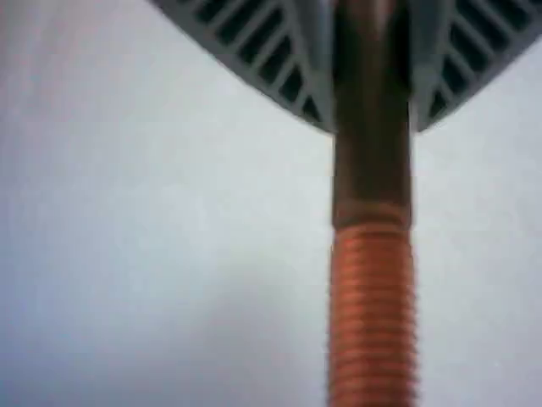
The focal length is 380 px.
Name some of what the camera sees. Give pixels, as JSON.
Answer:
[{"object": "bolt", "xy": [372, 280]}]

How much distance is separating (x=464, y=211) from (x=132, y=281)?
0.169 metres

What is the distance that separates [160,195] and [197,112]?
0.045m

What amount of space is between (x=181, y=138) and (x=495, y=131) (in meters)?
0.131

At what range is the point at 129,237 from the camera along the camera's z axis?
0.195m

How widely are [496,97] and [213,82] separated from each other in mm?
112

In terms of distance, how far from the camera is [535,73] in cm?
14.7

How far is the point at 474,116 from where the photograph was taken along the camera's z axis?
156 mm

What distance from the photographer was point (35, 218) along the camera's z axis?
0.633 ft

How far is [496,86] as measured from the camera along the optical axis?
0.150 metres

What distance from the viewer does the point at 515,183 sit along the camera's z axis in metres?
0.166

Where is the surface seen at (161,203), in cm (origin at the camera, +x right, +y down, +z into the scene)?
(-4.8, 0.3, 18.5)

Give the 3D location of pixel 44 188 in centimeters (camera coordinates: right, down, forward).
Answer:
(-10.4, -0.5, 18.6)

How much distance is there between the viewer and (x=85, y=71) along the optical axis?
160mm

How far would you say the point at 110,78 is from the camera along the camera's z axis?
0.161 metres
